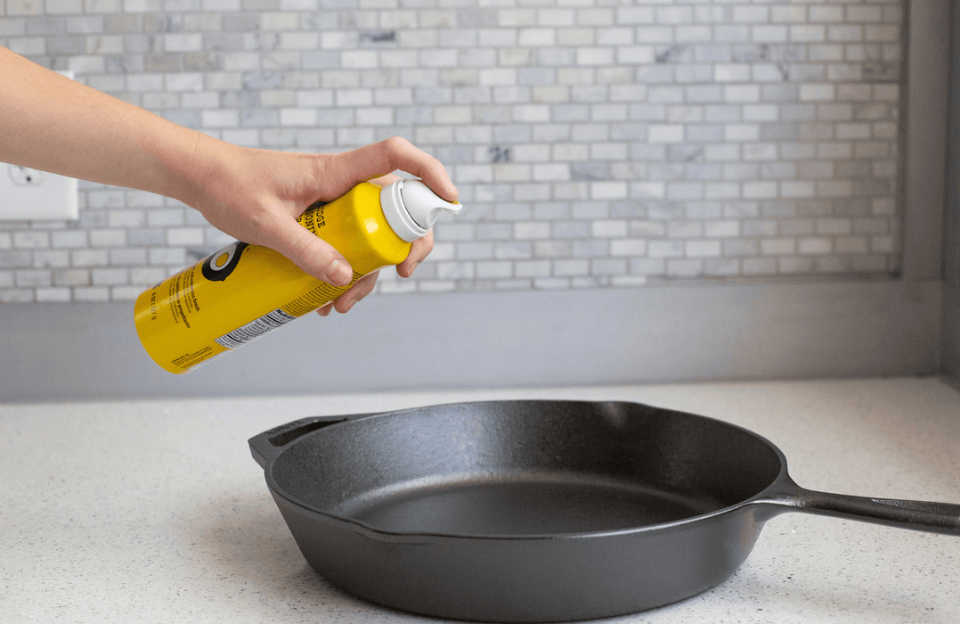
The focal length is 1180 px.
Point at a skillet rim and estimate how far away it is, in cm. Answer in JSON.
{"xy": [530, 537], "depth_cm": 57.1}
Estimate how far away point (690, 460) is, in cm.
77.1
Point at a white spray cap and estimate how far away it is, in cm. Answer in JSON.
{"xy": [413, 208], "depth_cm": 65.8}
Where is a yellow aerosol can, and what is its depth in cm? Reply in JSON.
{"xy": [274, 281], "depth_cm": 68.5}
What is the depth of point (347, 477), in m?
0.776
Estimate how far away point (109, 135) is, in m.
0.664
